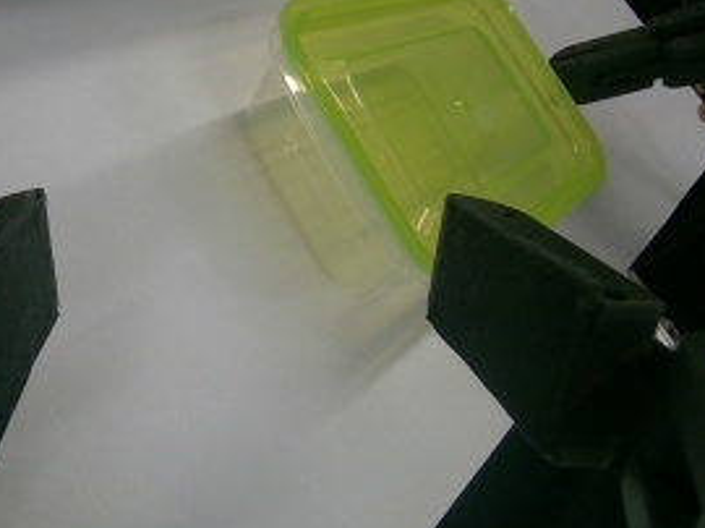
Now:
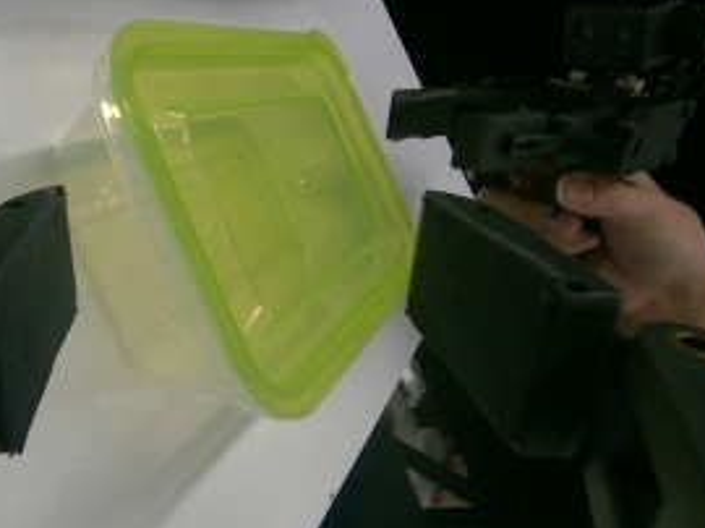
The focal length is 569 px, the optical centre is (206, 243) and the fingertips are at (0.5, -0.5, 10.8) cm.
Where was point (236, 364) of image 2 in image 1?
[422, 267]
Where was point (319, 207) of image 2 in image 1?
[485, 127]
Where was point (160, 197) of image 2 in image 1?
[339, 138]
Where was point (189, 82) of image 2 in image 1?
[350, 35]
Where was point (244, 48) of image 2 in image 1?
out of view
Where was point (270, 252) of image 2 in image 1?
[442, 175]
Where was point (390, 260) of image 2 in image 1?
[568, 166]
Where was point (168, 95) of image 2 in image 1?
[332, 49]
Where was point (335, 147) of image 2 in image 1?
[498, 71]
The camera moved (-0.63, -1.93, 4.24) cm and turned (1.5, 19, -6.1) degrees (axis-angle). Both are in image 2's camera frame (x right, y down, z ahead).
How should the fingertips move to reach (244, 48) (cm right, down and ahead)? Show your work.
Same point in image 1: out of view, so can't triangulate
Depth ≈ 18.6 cm
Right of the camera = (x − centre x) × depth / focal length = (244 − 206) × 18.6 / 569 = 1.2 cm
Down from the camera = (y − centre y) × depth / focal length = (48 − 243) × 18.6 / 569 = -6.4 cm
Offset = (right, down, depth) − fingertips = (1.2, -6.4, 18.6) − (0.5, -0.5, 10.8) = (0.7, -5.9, 7.8) cm
Between the fingers? no
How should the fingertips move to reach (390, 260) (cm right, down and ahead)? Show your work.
Same point in image 1: (568, 166)
Lens distortion: small
Without the rotation = (568, 166) rotated by (-1.5, -19, 6.1) degrees = (346, 215)
Shift in y = 215 − 260 = -45 px
Pixels from centre = 215 − 243 = -28 px
Depth = (focal length × move down − pixels from centre × move ahead) / shift = (569 × (-1.93) − (-28) × 4.24) / (-45) = (-1098.17 − (-118.72)) / (-45) = -979.45 / (-45) = 21.8 cm
Right of the camera = (x − centre x) × depth / focal length = (390 − 206) × 21.8 / 569 = 7.0 cm
Down from the camera = (y − centre y) × depth / focal length = (260 − 243) × 21.8 / 569 = 0.7 cm
Offset = (right, down, depth) − fingertips = (7.0, 0.7, 21.8) − (0.5, -0.5, 10.8) = (6.5, 1.2, 11.0) cm
Between the fingers? no
